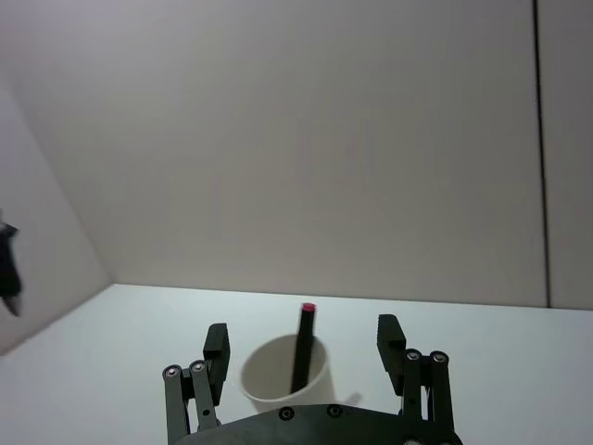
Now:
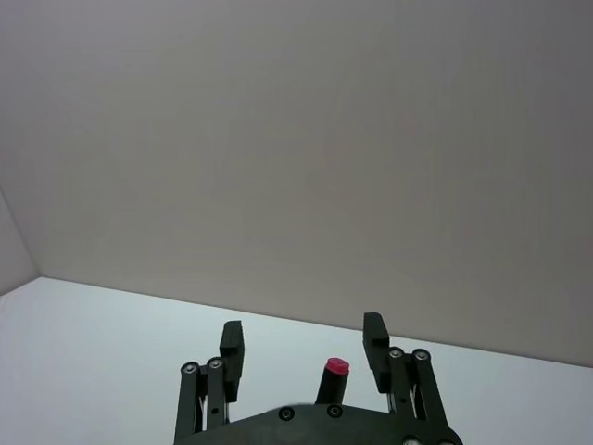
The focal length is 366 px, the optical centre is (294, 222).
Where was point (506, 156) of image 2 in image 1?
[416, 145]
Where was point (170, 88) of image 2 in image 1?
[168, 115]
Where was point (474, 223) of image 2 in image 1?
[404, 198]
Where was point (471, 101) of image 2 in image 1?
[384, 108]
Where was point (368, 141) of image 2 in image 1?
[318, 143]
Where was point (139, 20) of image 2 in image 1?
[138, 66]
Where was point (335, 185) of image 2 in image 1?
[300, 179]
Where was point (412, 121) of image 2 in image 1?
[347, 126]
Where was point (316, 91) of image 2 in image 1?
[275, 109]
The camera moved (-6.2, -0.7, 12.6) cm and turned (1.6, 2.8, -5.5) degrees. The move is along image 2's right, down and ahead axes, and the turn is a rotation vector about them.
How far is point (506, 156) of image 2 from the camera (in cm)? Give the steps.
Match in image 1: (416, 145)
Lens distortion: small
With the camera's turn undone = (416, 145) rotated by (-1.6, -2.8, 5.5) degrees = (402, 168)
Parallax in x = 402 - 506 = -104 px
Pixels from centre = 402 - 294 = 108 px
Depth = (focal length * move right - pixels from centre * move ahead) / parallax = (366 * (-6.2) - 108 * 12.6) / (-104) = (-2269.2 - 1360.8) / (-104) = -3630 / (-104) = 34.9 cm
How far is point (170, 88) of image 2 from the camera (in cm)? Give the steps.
Match in image 1: (168, 115)
Lens distortion: small
With the camera's turn undone = (168, 115) rotated by (-1.6, -2.8, 5.5) degrees = (159, 112)
Parallax in y = 112 - 88 = 24 px
Pixels from centre = 112 - 222 = -110 px
Depth = (focal length * move down - pixels from centre * move ahead) / parallax = (366 * (-0.7) - (-110) * 12.6) / 24 = (-256.2 - (-1386)) / 24 = 1129.8 / 24 = 47.1 cm
